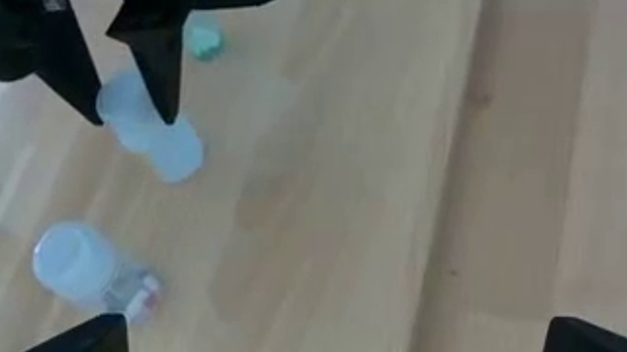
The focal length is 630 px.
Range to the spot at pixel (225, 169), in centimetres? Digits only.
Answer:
34.9
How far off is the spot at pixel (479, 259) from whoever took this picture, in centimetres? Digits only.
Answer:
33.1
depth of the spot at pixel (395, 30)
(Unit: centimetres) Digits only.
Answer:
36.5
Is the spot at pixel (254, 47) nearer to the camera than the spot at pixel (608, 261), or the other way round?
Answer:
spot at pixel (608, 261)
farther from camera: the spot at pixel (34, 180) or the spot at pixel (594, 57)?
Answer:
spot at pixel (34, 180)
